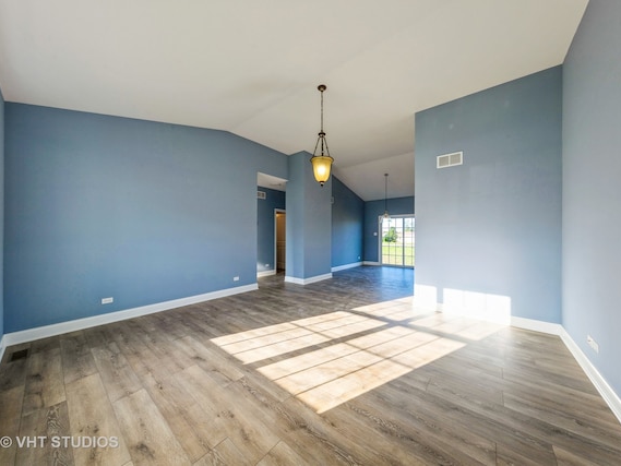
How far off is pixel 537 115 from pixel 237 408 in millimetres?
4887

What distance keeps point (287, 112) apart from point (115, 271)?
12.7ft

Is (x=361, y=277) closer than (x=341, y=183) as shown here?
Yes

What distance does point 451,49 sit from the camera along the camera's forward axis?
300 centimetres

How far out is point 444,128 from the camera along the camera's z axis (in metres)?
4.23

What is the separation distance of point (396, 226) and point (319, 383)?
29.9 feet

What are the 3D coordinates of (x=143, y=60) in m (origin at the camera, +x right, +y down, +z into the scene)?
(-1.85, -1.91, 2.84)

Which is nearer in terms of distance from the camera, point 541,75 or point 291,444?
point 291,444

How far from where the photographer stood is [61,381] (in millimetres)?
2344

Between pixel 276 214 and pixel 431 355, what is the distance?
660cm

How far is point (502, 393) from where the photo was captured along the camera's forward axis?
6.94 feet

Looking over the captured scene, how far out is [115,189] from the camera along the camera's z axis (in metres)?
3.93

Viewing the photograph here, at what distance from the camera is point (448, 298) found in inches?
165

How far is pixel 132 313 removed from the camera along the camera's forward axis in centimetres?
406

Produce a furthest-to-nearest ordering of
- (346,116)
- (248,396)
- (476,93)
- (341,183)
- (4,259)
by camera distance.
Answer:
(341,183)
(346,116)
(476,93)
(4,259)
(248,396)

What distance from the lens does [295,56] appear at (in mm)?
3037

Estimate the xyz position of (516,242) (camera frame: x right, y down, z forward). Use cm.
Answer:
(291, 14, 358)

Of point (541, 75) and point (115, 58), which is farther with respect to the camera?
point (541, 75)

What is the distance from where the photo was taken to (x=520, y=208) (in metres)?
3.55

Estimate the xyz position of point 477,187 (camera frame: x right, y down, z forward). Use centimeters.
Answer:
(258, -70, 391)

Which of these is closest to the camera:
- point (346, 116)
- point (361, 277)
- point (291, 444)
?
point (291, 444)

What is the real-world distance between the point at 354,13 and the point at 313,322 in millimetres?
3757

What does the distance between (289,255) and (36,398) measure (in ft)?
17.2
